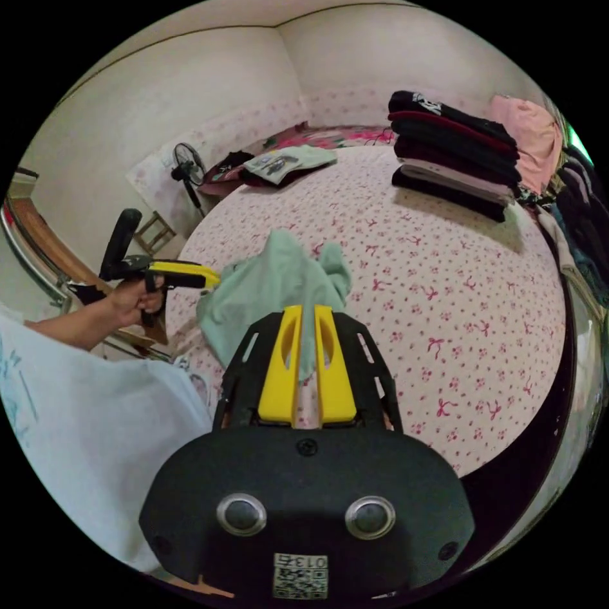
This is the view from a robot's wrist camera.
Estimate how far the point at 382,287 lies from the point at 253,206 in the physical scene.
(a) 55cm
(b) 86cm
(c) 35cm
Answer: (a)
the depth at the point at 382,287?
(a) 30cm
(b) 14cm
(c) 61cm
Answer: (a)
Find the depth of the point at 253,150.
(a) 163cm
(b) 243cm
Answer: (a)
Which one's nearer, the point at 253,206 or the point at 288,402?
(a) the point at 288,402
(b) the point at 253,206
Answer: (a)
What's the depth to the point at 190,188?
(a) 407cm
(b) 123cm
(c) 224cm
(d) 741cm
Answer: (b)
How far is the point at 262,235 from me, looking through this camera?
(a) 157cm
(b) 70cm
(c) 47cm
(d) 105cm
Answer: (c)
